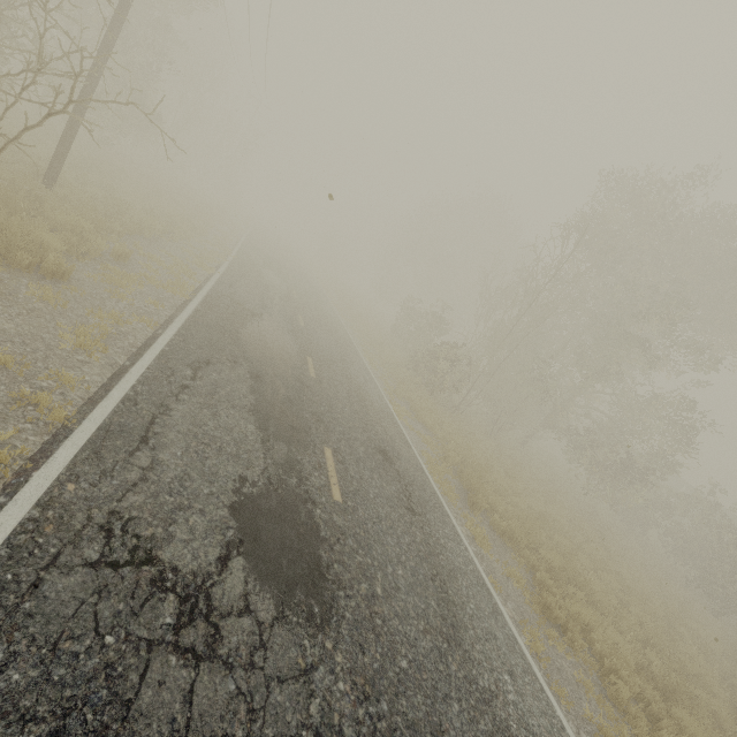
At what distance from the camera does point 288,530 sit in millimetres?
4887

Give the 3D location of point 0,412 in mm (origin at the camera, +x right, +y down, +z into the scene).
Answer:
(-4060, 489, 4066)

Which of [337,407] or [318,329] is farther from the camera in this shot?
[318,329]

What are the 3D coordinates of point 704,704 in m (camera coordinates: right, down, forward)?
(7.10, 7.10, 7.79)

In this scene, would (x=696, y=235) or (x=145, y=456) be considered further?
(x=696, y=235)

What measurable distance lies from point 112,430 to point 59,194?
971cm

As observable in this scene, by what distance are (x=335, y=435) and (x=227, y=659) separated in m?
5.16

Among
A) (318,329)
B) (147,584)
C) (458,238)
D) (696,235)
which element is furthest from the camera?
(458,238)

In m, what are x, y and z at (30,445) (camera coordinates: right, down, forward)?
(-3.61, 0.82, 3.93)

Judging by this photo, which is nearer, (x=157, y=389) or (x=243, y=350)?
(x=157, y=389)

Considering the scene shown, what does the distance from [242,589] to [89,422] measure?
2763mm

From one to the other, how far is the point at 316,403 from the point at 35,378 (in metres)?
5.30

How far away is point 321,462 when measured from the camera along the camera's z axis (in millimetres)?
6875

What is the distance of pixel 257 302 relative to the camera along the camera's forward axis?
45.5 feet

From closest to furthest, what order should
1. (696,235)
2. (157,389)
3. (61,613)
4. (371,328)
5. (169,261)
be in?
(61,613)
(157,389)
(169,261)
(696,235)
(371,328)

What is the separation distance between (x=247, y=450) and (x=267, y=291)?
468 inches

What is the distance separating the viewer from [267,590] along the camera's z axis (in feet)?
13.0

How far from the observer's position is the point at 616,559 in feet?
49.3

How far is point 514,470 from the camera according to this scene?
16125 mm

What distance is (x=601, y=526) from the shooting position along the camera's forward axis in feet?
60.2

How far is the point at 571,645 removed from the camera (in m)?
7.43

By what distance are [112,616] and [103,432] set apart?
229 centimetres
